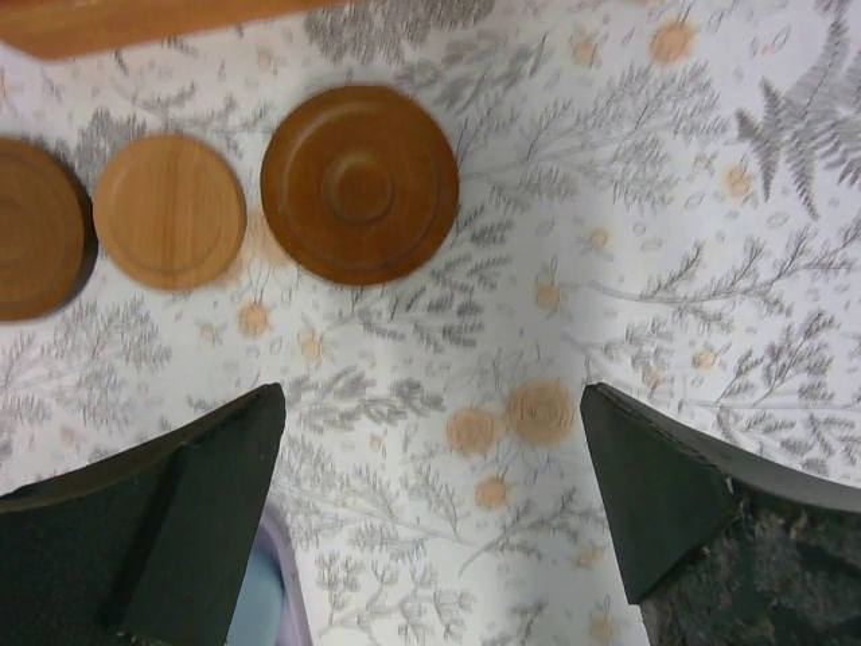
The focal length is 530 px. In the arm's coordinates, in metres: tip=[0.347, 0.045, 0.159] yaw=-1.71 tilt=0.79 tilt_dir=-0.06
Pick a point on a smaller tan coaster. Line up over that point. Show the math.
Smaller tan coaster: at (168, 209)
Where the gripper would land: (459, 339)
Gap right in the image ≈ -0.165 m
Gap up in the image ≈ 0.076 m
Image right, in the arm's axes = (cos(yaw), sin(yaw)) = (cos(-1.71), sin(-1.71)) = (-0.139, -0.990)
Image up, in the arm's axes = (-sin(yaw), cos(yaw)) = (0.990, -0.139)
Move = gap right * image right + gap up * image up = -0.165 * (-0.139, -0.990) + 0.076 * (0.990, -0.139) = (0.098, 0.153) m
Goal = tip + move = (0.347, 0.045) + (0.098, 0.153) = (0.445, 0.198) m
Distance to move = sqrt(0.098^2 + 0.153^2) = 0.182 m
Lined up to begin with (within 0.02 m)? 0.182 >= 0.02, so no
